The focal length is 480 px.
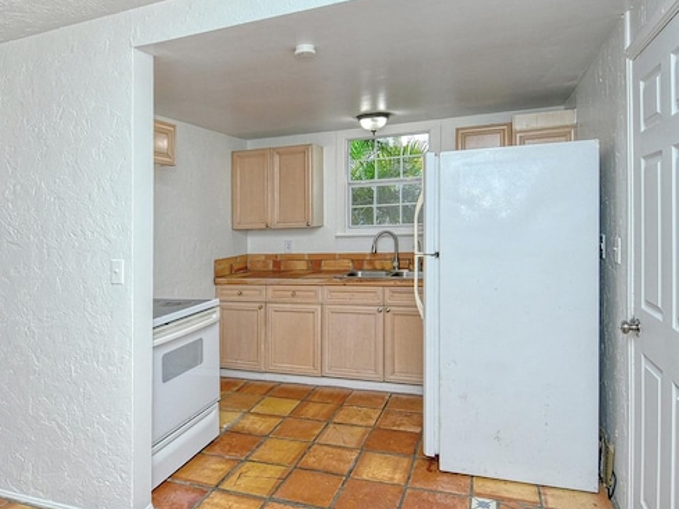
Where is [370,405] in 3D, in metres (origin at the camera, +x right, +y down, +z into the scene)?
(0.21, 1.07, 3.49)

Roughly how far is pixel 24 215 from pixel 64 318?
544 mm

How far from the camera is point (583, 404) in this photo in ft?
7.73

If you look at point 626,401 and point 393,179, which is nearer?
point 626,401

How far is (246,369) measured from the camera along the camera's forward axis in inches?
160

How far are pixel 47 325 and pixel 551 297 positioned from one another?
2.36 meters

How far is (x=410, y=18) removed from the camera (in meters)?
1.97

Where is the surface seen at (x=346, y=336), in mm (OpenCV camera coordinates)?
(47, 642, 3834)

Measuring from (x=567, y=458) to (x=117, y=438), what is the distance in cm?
206

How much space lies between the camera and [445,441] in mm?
2523

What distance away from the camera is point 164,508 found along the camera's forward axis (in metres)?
2.16

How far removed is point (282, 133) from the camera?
440 centimetres

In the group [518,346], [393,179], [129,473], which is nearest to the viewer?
[129,473]

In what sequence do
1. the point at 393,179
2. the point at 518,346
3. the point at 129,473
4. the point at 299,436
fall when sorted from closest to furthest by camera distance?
the point at 129,473
the point at 518,346
the point at 299,436
the point at 393,179

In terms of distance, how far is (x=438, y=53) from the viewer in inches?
95.3

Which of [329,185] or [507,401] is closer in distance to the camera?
[507,401]

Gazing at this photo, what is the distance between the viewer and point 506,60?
8.43 feet

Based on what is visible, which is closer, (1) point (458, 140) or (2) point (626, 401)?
(2) point (626, 401)

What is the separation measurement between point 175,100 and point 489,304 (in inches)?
90.3

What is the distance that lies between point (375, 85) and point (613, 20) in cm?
125

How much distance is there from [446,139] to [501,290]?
2040mm

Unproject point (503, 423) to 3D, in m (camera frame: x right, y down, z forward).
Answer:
(0.79, 0.82, 2.44)

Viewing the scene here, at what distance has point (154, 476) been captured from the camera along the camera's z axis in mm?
2297
